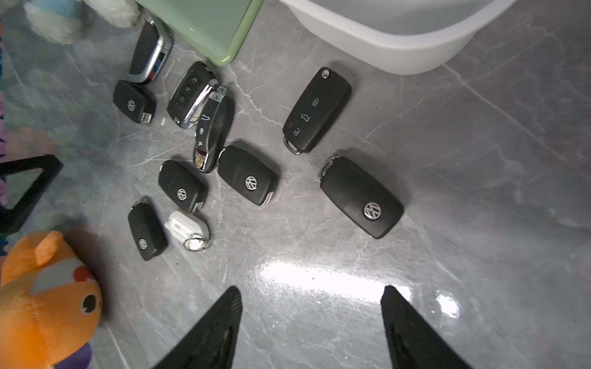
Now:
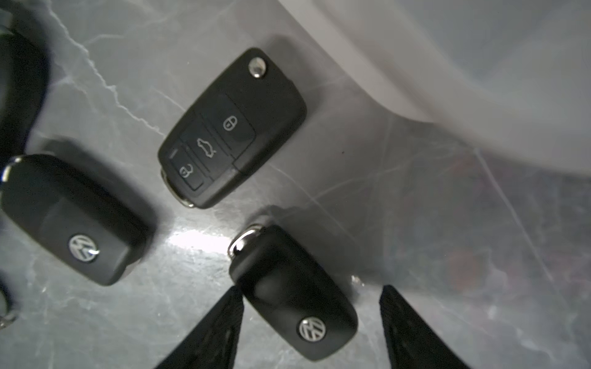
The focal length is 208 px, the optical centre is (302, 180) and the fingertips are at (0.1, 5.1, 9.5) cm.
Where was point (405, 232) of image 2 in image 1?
[427, 147]
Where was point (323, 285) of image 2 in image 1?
[374, 184]
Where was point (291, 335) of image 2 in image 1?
[360, 217]
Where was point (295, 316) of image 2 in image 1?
[360, 204]
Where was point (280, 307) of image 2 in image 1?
[350, 200]
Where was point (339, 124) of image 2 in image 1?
[371, 93]
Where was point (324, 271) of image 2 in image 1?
[377, 180]
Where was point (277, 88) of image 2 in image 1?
[335, 80]
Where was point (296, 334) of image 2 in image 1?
[363, 215]
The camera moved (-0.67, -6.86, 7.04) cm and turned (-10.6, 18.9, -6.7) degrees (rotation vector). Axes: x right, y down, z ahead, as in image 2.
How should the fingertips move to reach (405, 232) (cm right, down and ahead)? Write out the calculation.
Match in image 1: (427, 147)
Lens distortion: small
Corrected for the turn = (427, 147) rotated by (10.6, -18.9, 6.7) degrees = (354, 123)
Shift in y = 123 - 232 = -109 px
Pixels from centre = 123 - 180 = -57 px
Depth = (focal length · move down - pixels from centre · move ahead) / shift = (208 · (-6.86) - (-57) · 7.04) / (-109) = (-1426.88 - (-401.28)) / (-109) = -1025.6 / (-109) = 9.4 cm
Right of the camera ≈ 4.7 cm
Down from the camera ≈ 2.2 cm
Offset = (right, down, depth) - fingertips = (4.7, 2.2, 9.4) - (0.1, 5.1, 9.5) = (4.6, -2.9, -0.1) cm
Would closing now pinch that exact spot? no
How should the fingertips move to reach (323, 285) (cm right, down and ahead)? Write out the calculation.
Match in image 1: (374, 184)
Lens distortion: small
Corrected for the turn = (374, 184) rotated by (10.6, -18.9, 6.7) degrees = (304, 150)
Shift in y = 150 - 285 = -135 px
Pixels from centre = 150 - 180 = -30 px
Depth = (focal length · move down - pixels from centre · move ahead) / shift = (208 · (-6.86) - (-30) · 7.04) / (-135) = (-1426.88 - (-211.2)) / (-135) = -1215.68 / (-135) = 9.0 cm
Right of the camera ≈ 0.9 cm
Down from the camera ≈ 4.3 cm
Offset = (right, down, depth) - fingertips = (0.9, 4.3, 9.0) - (0.1, 5.1, 9.5) = (0.8, -0.8, -0.5) cm
Would closing now pinch that exact spot? yes
